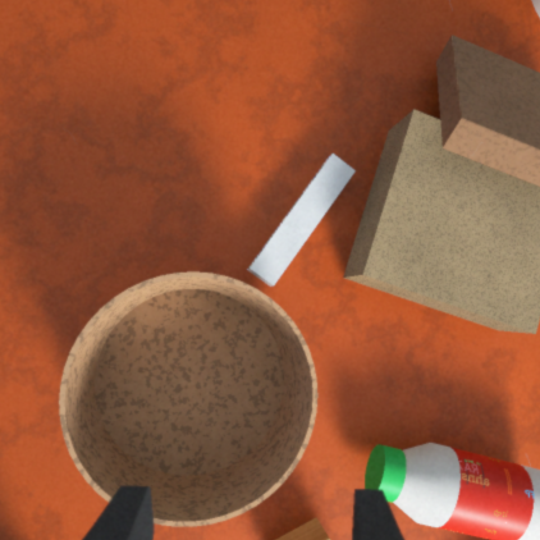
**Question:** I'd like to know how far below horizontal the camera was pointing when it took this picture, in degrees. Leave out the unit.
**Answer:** 82

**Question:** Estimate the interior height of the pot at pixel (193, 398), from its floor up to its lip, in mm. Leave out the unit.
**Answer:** 64

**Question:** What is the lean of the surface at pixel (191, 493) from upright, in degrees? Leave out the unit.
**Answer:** 5

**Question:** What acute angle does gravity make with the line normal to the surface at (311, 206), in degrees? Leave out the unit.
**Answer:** 0

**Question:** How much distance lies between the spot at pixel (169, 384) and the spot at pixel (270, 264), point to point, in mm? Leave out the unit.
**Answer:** 90

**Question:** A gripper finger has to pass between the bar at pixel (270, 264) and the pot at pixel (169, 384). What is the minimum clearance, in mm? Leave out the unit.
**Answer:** 14

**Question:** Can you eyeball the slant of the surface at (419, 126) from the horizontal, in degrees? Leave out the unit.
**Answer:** 0

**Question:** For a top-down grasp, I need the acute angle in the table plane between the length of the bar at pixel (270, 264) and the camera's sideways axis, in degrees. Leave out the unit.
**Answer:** 54

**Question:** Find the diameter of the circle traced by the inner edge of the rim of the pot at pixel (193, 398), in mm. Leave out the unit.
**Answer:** 116

